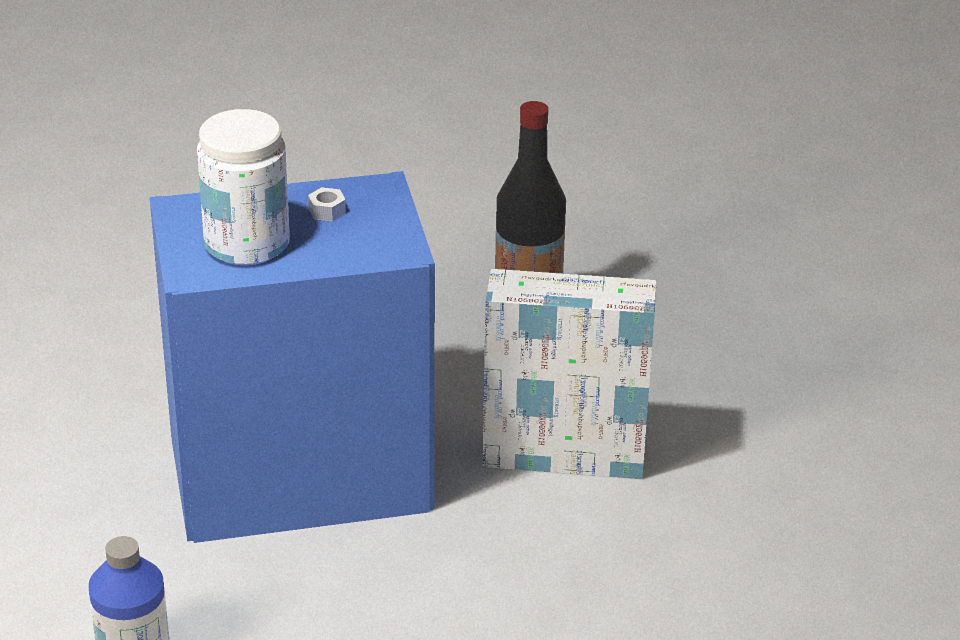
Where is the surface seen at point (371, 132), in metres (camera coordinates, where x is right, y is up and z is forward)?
(-0.141, 0.244, 2.839)

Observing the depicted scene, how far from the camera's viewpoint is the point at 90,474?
2280 millimetres

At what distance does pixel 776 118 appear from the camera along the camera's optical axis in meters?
2.881

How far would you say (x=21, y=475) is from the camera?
2.277 m

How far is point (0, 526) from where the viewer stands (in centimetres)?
221.3

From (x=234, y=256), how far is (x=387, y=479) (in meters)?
0.303

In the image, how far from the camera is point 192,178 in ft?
9.003

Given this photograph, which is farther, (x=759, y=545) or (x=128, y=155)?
(x=128, y=155)

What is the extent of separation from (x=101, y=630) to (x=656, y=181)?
1.048 m

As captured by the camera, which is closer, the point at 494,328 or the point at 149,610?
the point at 149,610

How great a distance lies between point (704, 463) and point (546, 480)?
170 mm

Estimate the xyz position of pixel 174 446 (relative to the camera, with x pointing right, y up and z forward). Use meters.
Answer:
(-0.316, -0.131, 2.256)

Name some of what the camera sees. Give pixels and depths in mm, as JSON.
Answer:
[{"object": "nut", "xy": [327, 204], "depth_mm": 2110}, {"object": "box", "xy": [567, 372], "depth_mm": 2212}]

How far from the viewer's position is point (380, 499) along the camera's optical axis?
7.264ft

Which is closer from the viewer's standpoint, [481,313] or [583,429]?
[583,429]

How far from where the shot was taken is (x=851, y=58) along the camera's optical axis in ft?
9.887

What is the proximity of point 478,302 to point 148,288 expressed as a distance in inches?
15.20

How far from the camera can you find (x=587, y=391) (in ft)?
7.294
